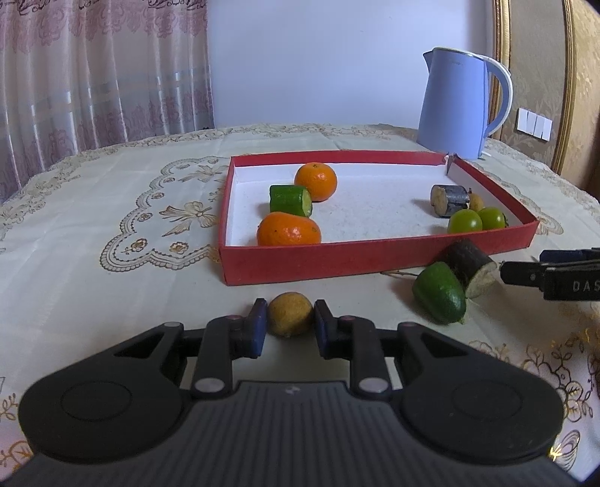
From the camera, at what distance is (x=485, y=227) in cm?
22.8

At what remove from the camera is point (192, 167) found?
1.291 ft

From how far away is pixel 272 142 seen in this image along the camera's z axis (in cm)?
49.8

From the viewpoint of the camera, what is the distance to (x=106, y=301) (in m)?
0.17

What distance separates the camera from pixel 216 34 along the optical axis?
1.00m

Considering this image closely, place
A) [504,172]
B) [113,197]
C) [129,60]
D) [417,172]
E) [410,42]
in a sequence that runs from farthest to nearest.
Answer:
[410,42]
[129,60]
[504,172]
[417,172]
[113,197]

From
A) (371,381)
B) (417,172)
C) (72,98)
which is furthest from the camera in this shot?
(72,98)

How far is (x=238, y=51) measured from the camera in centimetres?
103.5

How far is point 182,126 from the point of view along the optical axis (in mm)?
1141

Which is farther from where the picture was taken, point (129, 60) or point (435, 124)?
point (129, 60)

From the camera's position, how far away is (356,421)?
0.158 ft

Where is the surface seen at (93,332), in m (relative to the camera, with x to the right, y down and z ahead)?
(-0.134, 0.063, 0.146)

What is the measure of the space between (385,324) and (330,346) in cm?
7.8

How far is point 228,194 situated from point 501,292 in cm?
25.6

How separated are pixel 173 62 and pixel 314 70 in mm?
610

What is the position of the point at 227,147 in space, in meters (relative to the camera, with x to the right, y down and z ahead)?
(-0.116, -0.162, 0.470)

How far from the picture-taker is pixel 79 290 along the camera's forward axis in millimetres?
177

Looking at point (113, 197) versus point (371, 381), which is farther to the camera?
point (113, 197)

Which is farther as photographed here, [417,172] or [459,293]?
[417,172]

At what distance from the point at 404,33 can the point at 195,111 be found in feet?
3.28

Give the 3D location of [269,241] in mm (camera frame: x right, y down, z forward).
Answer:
(-15, 2, 183)

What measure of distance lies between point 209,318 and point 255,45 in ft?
4.04

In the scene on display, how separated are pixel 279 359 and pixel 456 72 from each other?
57.5cm
